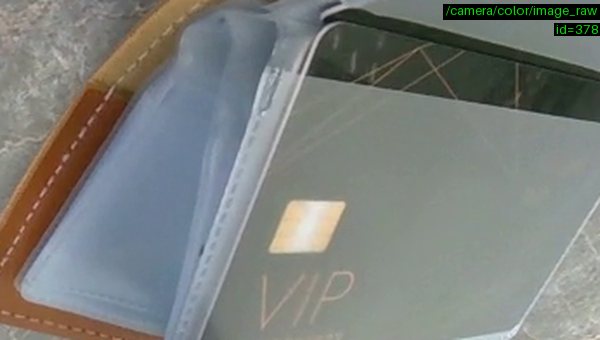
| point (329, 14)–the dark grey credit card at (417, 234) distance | 0.044 m |
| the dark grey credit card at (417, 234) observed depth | 0.119 m |
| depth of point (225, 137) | 0.096 m |
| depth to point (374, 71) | 0.096 m |
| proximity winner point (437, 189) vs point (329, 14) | Point (329, 14) |
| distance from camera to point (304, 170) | 0.098 m |
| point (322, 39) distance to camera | 0.088 m |
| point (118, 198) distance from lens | 0.112 m |
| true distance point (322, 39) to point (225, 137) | 0.018 m |
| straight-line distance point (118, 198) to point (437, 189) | 0.048 m |
